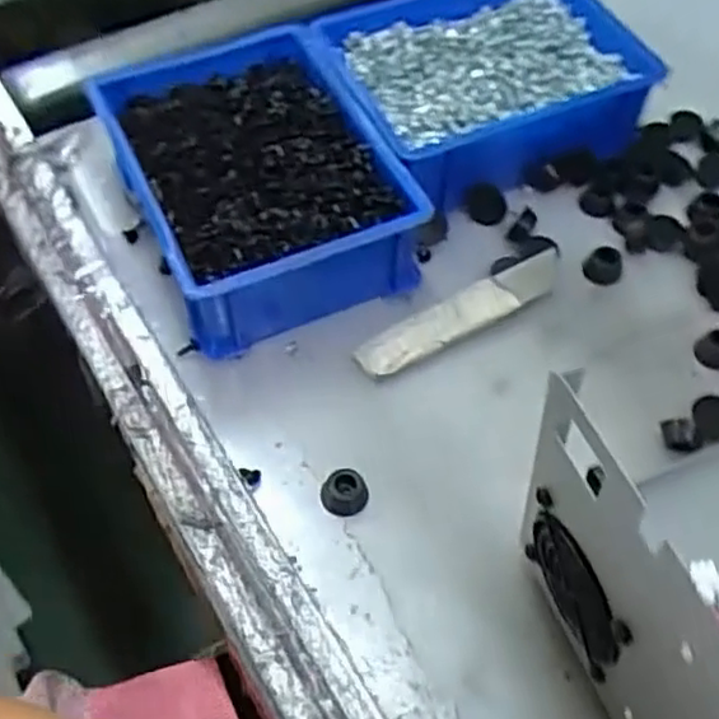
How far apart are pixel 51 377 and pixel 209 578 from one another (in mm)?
1072

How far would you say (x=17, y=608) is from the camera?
0.986 m

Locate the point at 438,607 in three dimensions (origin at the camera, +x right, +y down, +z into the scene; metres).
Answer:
(0.040, 0.125, 0.415)

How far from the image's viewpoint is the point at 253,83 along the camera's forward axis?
542 mm

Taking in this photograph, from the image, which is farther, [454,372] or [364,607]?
[454,372]

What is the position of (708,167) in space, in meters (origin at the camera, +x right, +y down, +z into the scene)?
(0.239, -0.131, 0.579)

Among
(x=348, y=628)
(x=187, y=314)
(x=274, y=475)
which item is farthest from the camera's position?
(x=187, y=314)

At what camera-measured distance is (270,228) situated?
1.572 ft

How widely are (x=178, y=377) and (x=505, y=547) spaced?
0.209m

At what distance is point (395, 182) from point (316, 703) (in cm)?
28.6

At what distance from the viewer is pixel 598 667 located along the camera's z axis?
0.356 m

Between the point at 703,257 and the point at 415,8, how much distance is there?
26.1 centimetres

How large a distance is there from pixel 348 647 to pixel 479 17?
44.2 cm

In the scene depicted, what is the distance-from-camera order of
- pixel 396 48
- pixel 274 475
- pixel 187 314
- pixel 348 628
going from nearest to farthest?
pixel 348 628 → pixel 274 475 → pixel 187 314 → pixel 396 48

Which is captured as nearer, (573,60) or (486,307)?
(486,307)

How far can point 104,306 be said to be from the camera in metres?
0.519

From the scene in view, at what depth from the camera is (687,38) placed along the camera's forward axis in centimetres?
86.8

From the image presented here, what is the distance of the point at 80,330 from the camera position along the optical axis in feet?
1.647

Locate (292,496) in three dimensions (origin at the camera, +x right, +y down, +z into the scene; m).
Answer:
(-0.036, 0.073, 0.446)

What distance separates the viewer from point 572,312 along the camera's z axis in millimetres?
516

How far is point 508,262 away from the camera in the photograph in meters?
0.518

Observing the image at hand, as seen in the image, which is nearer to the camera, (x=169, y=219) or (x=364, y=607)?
(x=364, y=607)
